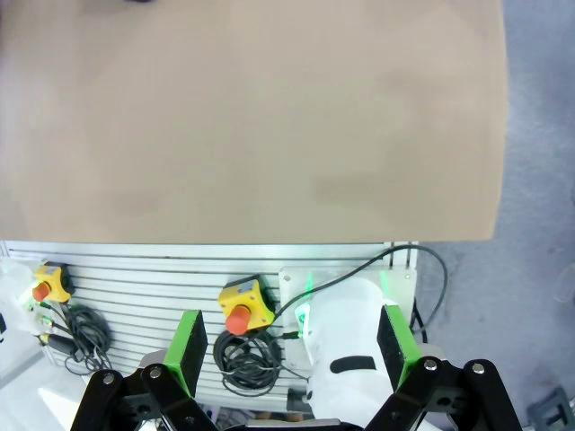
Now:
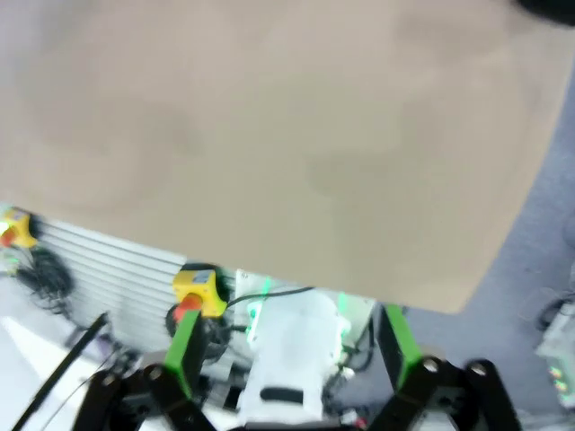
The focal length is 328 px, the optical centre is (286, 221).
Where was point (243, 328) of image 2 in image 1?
[295, 333]
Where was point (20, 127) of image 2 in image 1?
[60, 154]
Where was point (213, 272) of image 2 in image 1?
[256, 282]
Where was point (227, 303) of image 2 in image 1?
[275, 314]
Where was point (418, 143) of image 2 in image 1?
[408, 82]
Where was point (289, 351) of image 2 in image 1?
[347, 330]
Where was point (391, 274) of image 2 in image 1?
[422, 208]
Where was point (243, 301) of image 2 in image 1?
[289, 307]
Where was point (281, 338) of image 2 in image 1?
[336, 323]
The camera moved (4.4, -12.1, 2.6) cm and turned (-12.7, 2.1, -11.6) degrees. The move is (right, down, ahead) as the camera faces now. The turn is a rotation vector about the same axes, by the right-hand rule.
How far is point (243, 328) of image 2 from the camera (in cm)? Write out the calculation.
Match in image 1: (295, 333)
Lens distortion: small
Without the rotation = (295, 333) rotated by (12.7, -2.1, 11.6) degrees = (268, 255)
Disparity in y = 255 − 328 = -73 px
Pixels from centre = 255 − 221 = 34 px
Depth = (focal length × move down − pixels from centre × move ahead) ÷ disparity = (328 × (-12.1) − 34 × 2.6) ÷ (-73) = (-3968.8 − 88.4) ÷ (-73) = -4057.2 ÷ (-73) = 55.6 cm
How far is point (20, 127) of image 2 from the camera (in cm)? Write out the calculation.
Match in image 1: (60, 154)
Lens distortion: too large to triangulate
Depth ≈ 31.3 cm
